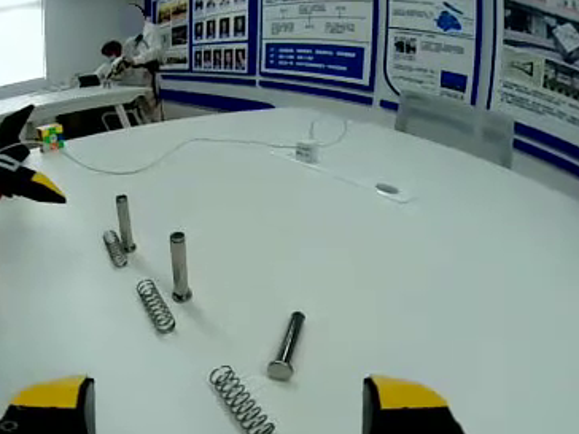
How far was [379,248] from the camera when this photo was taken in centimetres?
35.8

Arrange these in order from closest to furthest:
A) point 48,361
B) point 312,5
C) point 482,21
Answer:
point 48,361 → point 482,21 → point 312,5

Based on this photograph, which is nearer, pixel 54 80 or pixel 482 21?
pixel 482 21

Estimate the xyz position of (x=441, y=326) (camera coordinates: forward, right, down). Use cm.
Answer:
(25.3, 13.1, 8.9)

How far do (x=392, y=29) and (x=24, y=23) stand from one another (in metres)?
4.009

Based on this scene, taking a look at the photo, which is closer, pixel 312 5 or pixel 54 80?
pixel 312 5

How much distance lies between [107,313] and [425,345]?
0.247m

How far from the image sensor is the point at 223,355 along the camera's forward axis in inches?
8.22

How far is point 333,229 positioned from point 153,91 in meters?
2.526

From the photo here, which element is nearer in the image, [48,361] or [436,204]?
[48,361]

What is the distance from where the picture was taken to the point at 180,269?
24.0 cm

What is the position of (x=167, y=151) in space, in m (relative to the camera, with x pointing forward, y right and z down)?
(0.617, -0.234, -0.129)

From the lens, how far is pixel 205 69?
10.909 feet

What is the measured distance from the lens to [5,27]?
2.423 meters

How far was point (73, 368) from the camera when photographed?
0.172 m

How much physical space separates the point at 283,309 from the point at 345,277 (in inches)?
2.95

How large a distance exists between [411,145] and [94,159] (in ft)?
2.556

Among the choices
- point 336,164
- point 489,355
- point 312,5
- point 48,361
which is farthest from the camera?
point 312,5

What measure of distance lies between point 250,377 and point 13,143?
2.368 feet

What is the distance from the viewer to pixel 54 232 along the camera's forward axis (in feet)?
1.031

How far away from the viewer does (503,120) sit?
918 millimetres

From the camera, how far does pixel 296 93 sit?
104.96 inches

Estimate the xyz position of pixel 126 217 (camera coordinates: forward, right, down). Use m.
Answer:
(0.289, -0.152, 0.000)
